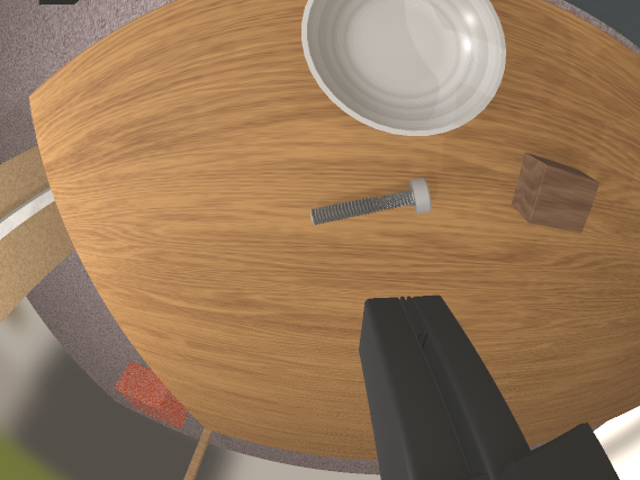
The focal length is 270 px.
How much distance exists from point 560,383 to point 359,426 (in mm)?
369

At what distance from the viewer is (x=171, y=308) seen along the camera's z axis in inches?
11.69

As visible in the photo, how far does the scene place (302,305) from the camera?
9.91 inches

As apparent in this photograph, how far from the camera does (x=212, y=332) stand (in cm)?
30.6

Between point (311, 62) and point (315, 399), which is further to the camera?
point (315, 399)

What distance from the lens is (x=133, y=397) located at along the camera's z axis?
1661 mm

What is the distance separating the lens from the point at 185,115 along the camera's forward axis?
0.171m

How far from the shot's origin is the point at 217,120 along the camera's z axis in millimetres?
171

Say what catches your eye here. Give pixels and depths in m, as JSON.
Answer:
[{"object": "block", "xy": [553, 193], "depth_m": 0.128}, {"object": "bolt", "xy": [369, 205], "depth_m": 0.172}, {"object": "bowl", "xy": [405, 52], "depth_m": 0.128}]

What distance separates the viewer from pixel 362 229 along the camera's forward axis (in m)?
0.200

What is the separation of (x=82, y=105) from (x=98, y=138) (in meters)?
0.043

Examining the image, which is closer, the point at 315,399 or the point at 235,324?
the point at 235,324

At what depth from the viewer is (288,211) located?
0.662 ft

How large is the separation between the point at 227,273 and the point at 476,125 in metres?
0.239

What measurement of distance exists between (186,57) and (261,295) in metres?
0.216

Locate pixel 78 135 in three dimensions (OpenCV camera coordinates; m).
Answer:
(-0.249, -0.113, 0.187)

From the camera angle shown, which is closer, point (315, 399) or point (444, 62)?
point (444, 62)

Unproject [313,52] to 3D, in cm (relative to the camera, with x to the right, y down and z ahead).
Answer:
(-0.3, -10.0, 12.0)
